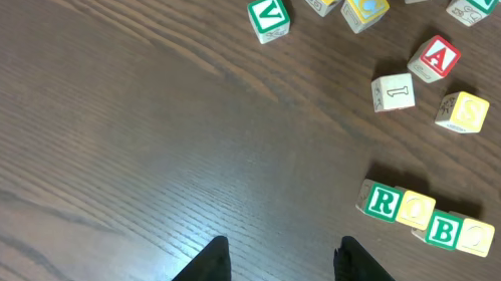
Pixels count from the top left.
Input: Which way should I push the block located at column 365, row 5 to get it closer to the yellow cube located at column 477, row 231: left or right, from the camera's view?
A) left
B) right
Output: B
Input: Which image half, right or left, should the arm drop a lid in so it is on the other side from the block located at column 365, row 5?
A) left
B) right
Output: A
Input: Which of left or right would make the claim 'the yellow cube located at column 477, row 231 isn't on the gripper's ___' a lie, judging by the camera view?
A) right
B) left
Output: A
